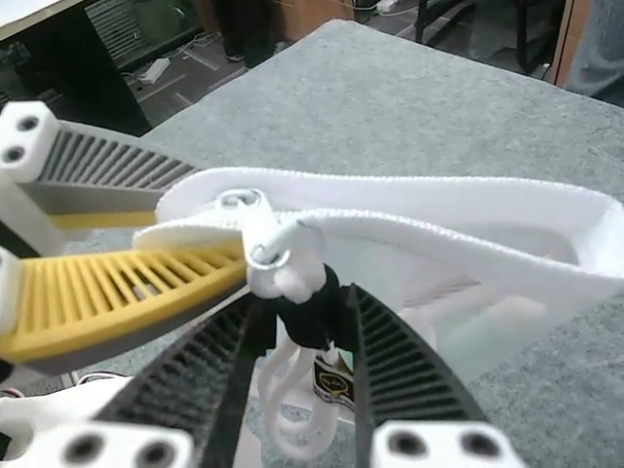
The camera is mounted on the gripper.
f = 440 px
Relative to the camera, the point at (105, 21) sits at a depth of 2246 mm.
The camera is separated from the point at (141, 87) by 2223 mm.
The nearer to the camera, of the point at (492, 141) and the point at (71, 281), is the point at (71, 281).
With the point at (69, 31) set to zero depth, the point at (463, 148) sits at -973 mm.
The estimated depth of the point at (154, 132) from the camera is 635 mm.
